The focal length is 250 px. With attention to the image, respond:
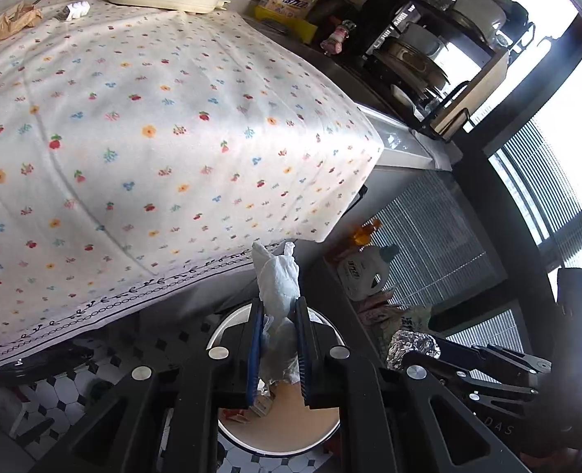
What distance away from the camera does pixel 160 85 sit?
13.1cm

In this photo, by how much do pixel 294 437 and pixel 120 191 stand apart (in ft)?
1.302

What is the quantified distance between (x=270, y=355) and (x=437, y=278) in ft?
2.798

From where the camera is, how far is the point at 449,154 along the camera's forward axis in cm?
60.8

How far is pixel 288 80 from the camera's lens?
0.764 ft

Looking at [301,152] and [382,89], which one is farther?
[382,89]

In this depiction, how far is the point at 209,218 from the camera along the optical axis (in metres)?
0.200

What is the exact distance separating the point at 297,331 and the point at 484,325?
35.59 inches

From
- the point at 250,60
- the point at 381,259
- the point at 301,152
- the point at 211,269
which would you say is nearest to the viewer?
the point at 301,152

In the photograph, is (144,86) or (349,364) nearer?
(349,364)

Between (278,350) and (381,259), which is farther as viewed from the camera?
(381,259)

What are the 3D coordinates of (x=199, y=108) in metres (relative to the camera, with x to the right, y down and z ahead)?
(-0.056, -0.081, 0.136)

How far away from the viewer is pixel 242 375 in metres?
0.069

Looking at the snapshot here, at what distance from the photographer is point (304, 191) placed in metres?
0.262

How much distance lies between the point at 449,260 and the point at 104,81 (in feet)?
3.019

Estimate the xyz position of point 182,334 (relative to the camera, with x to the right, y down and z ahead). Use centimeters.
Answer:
(-42.4, 38.8, 88.1)

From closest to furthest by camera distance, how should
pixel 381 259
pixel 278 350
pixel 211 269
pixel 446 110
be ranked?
pixel 278 350 → pixel 211 269 → pixel 446 110 → pixel 381 259

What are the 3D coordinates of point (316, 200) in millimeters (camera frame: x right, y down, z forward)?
(31, -43, 301)

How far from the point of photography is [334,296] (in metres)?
0.941

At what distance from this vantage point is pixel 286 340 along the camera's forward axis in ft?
0.332

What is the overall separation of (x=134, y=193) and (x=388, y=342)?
0.888m

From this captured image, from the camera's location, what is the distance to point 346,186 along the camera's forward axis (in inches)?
12.06

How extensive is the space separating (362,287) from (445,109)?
63.4 centimetres
